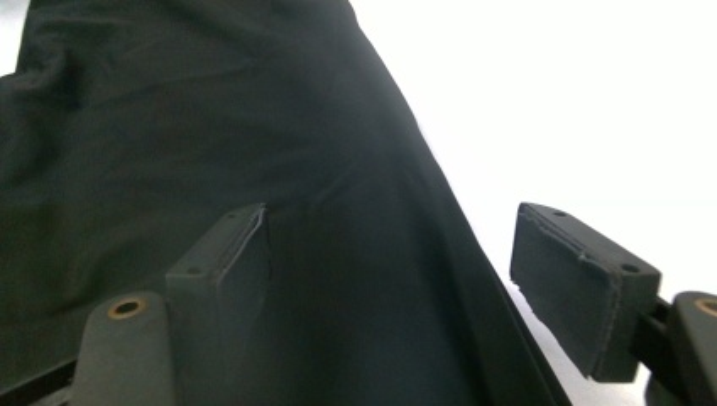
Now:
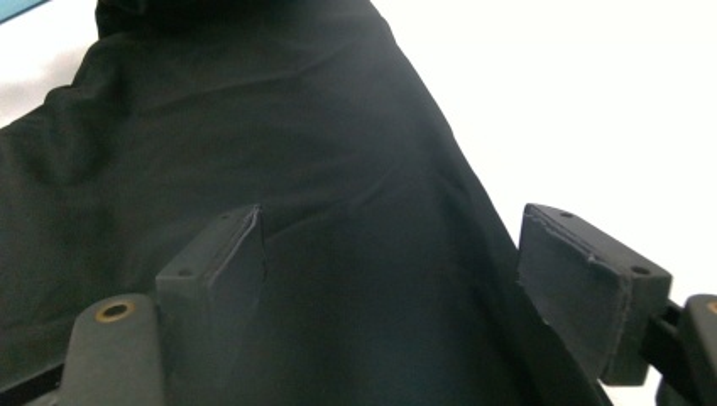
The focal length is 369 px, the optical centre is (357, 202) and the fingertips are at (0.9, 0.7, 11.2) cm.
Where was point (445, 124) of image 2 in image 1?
[411, 116]
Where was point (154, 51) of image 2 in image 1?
[104, 34]
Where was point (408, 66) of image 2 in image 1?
[374, 55]
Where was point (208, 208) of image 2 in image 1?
[165, 206]
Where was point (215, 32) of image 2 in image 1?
[172, 14]
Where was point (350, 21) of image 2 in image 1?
[314, 4]
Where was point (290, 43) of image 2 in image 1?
[251, 27]
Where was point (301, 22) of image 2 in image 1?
[261, 4]
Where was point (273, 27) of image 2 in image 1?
[232, 9]
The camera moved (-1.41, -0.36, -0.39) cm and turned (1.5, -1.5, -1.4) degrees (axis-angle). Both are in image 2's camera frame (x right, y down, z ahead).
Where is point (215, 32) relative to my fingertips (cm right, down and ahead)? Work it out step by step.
In image 1: (172, 14)
Lens distortion: small
Without the rotation = (172, 14) rotated by (-1.5, 1.5, 1.4) degrees = (191, 24)
Shift in x = 191 − 215 = -24 px
Pixels from centre = 191 − 357 = -166 px
Depth = (focal length × move right − pixels from centre × move ahead) / shift = (369 × (-1.41) − (-166) × (-0.39)) / (-24) = (-520.29 − 64.74) / (-24) = -585.03 / (-24) = 24.4 cm
Right of the camera = (x − centre x) × depth / focal length = (215 − 357) × 24.4 / 369 = -9.4 cm
Down from the camera = (y − centre y) × depth / focal length = (32 − 202) × 24.4 / 369 = -11.2 cm
From the fingertips = (right, down, depth) − fingertips = (-9.4, -11.2, 24.4) − (0.9, 0.7, 11.2) = (-10.3, -11.9, 13.2) cm
If I closed now, would that point be between the fingertips? no
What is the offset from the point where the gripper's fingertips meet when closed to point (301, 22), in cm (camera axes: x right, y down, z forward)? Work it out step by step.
In image 1: (261, 4)
Lens distortion: small
Without the rotation = (261, 4) rotated by (-1.5, 1.5, 1.4) degrees = (277, 15)
Shift in x = 277 − 301 = -24 px
Pixels from centre = 277 − 357 = -80 px
Depth = (focal length × move right − pixels from centre × move ahead) / shift = (369 × (-1.41) − (-80) × (-0.39)) / (-24) = (-520.29 − 31.2) / (-24) = -551.49 / (-24) = 23.0 cm
Right of the camera = (x − centre x) × depth / focal length = (301 − 357) × 23.0 / 369 = -3.5 cm
Down from the camera = (y − centre y) × depth / focal length = (22 − 202) × 23.0 / 369 = -11.2 cm
From the fingertips = (right, down, depth) − fingertips = (-3.5, -11.2, 23.0) − (0.9, 0.7, 11.2) = (-4.4, -11.9, 11.8) cm
If I closed now, would that point be between the fingertips? no
